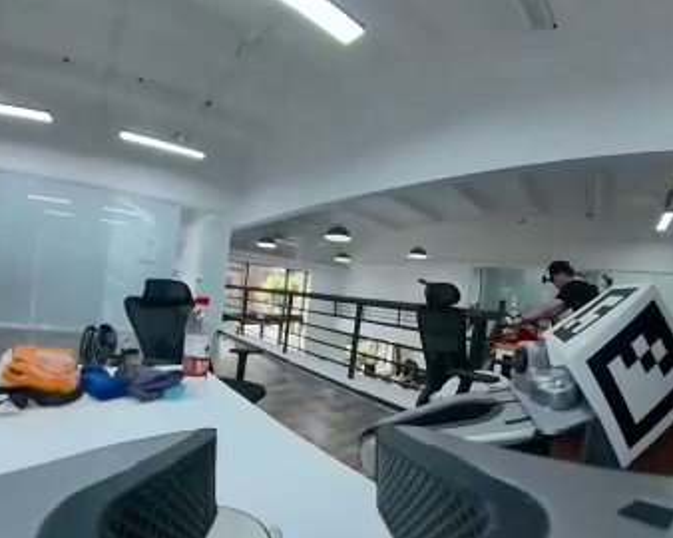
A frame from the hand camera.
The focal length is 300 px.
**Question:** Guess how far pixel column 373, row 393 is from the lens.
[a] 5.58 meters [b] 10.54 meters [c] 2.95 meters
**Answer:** c

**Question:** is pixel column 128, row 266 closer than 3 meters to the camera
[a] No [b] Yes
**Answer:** a

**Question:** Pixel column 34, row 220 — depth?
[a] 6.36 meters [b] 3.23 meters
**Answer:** b

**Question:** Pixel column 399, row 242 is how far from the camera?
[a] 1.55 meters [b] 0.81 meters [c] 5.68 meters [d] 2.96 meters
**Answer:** c

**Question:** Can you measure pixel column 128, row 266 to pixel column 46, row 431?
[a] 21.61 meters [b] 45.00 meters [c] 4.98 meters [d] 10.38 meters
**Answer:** c

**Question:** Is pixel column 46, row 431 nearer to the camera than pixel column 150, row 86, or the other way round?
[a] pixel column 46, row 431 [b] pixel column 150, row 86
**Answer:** a

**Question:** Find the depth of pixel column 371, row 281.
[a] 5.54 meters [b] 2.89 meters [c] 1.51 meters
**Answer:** a

